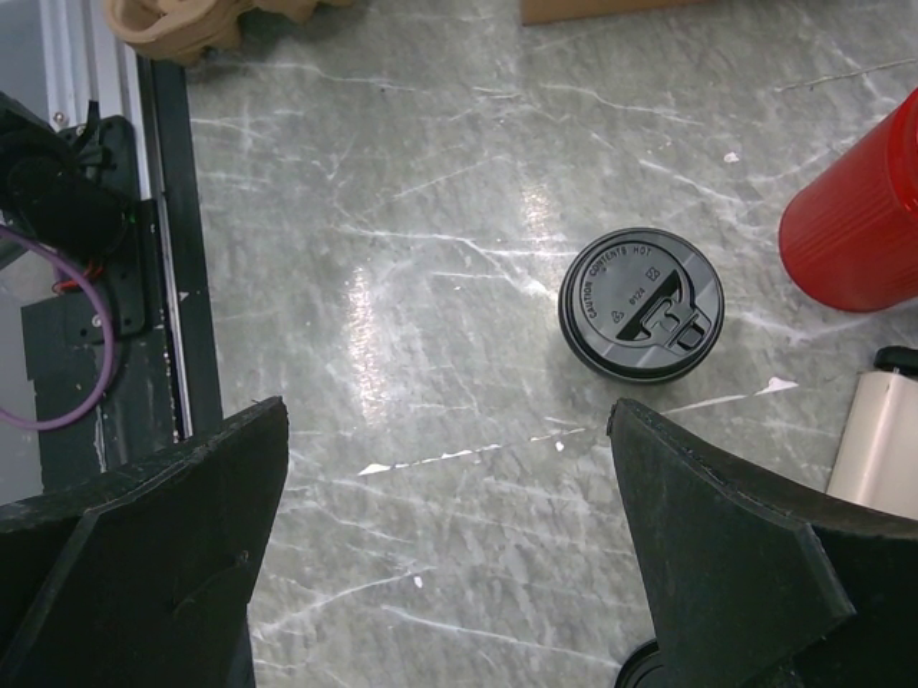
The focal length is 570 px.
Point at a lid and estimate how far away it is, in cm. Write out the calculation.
Pixel: (641, 294)
Edges: (560, 305), (723, 305)
Span in pixels = 723 − 560 = 163 px
True span ≈ 8.6 cm
Distance from the camera = focal length × true span ÷ span in pixels = 570 × 8.6 ÷ 163 = 30.1 cm
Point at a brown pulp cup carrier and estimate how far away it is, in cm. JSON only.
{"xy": [167, 29], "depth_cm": 44.7}
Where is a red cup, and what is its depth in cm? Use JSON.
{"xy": [849, 228], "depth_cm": 33.2}
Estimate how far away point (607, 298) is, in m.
0.312
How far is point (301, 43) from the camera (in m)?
0.496
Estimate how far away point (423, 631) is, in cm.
40.5
